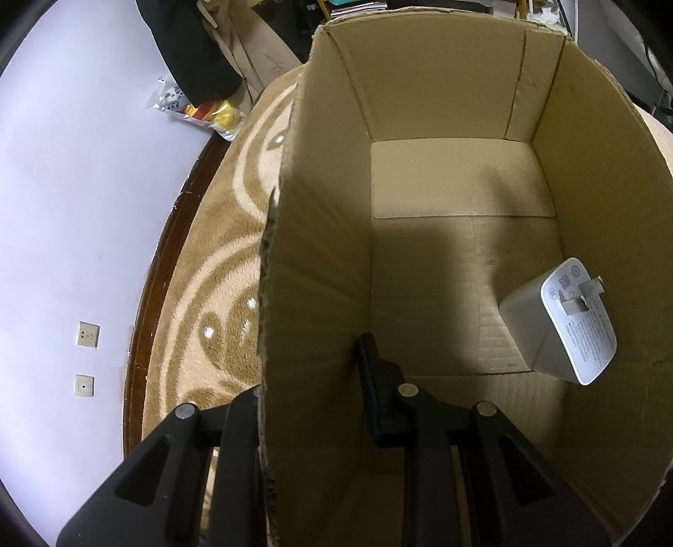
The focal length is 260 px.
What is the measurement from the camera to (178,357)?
21.6 centimetres

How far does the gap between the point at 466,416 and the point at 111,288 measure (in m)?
1.028

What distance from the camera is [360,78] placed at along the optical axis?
0.416ft

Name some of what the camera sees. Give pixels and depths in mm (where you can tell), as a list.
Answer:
- dark wooden skirting board (160, 269): 854 mm
- tan rug (219, 269): 230 mm
- open cardboard box (319, 261): 91 mm
- white charger (559, 324)

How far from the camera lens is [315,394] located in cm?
8.4

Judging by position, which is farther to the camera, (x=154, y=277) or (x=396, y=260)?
(x=154, y=277)

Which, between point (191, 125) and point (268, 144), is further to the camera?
point (191, 125)

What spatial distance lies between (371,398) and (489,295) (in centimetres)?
10.1

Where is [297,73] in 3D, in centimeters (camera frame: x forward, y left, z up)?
(31.6, 5.5, 31.8)

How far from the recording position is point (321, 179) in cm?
9.3

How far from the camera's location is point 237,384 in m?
0.188

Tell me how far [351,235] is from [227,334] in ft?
0.478

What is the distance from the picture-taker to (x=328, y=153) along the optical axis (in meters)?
0.100

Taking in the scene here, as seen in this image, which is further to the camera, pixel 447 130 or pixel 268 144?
pixel 268 144

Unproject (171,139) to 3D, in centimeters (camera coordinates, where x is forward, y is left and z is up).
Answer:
(76.8, 62.8, 52.9)

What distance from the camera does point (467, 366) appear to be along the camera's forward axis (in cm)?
12.8

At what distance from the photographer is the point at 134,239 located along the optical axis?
2.437 ft

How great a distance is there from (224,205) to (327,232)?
207 mm
